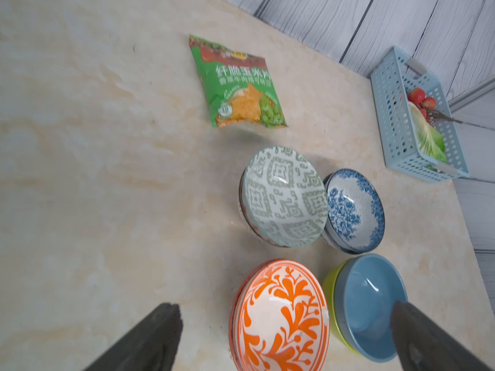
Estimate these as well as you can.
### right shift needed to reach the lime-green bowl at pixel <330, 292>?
yes

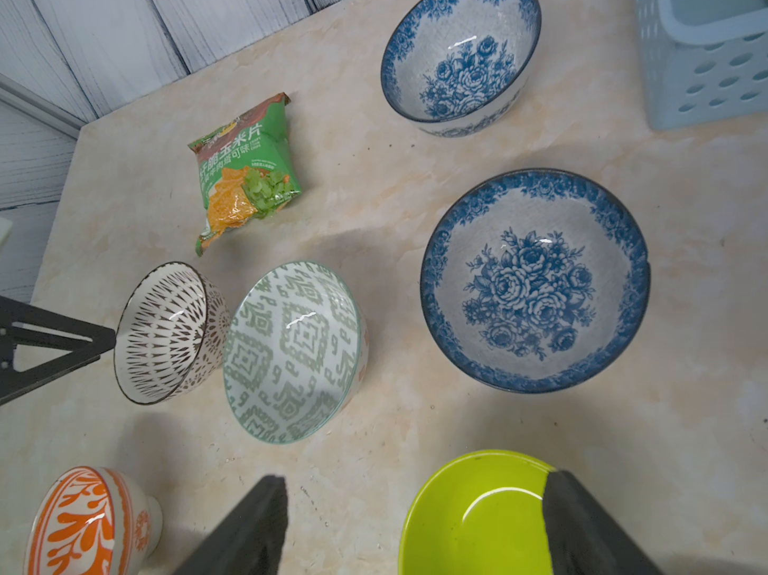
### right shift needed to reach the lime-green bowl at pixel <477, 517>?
yes

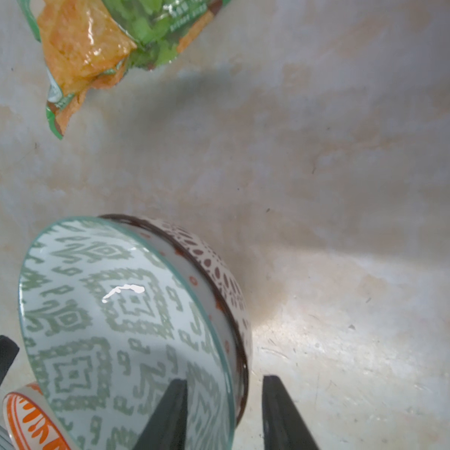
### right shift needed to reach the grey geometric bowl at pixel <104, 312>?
no

